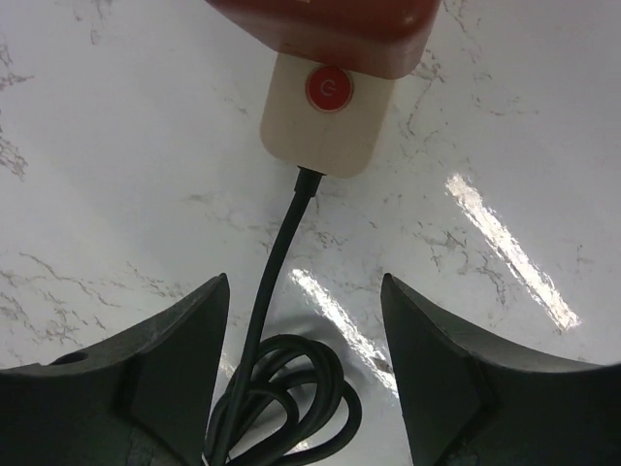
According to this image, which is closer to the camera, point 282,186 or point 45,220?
point 282,186

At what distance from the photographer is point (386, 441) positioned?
20.8cm

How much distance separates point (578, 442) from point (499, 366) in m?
0.02

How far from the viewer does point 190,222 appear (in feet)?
0.65

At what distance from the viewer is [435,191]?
170mm

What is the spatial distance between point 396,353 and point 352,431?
0.09m

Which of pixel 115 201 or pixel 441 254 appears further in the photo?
pixel 115 201

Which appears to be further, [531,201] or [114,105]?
[114,105]

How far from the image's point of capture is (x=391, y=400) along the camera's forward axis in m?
0.20

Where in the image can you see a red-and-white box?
[329,97]

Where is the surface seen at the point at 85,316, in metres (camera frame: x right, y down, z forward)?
(-0.135, 0.050, 0.227)

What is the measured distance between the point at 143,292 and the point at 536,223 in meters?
0.20

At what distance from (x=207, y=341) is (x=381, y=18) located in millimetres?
99

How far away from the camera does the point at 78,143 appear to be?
7.84 inches

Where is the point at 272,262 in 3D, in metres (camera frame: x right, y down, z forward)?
(-0.018, 0.014, 0.187)

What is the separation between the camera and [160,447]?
0.08 m

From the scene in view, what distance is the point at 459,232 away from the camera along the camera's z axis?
0.566 feet

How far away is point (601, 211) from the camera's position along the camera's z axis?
159mm
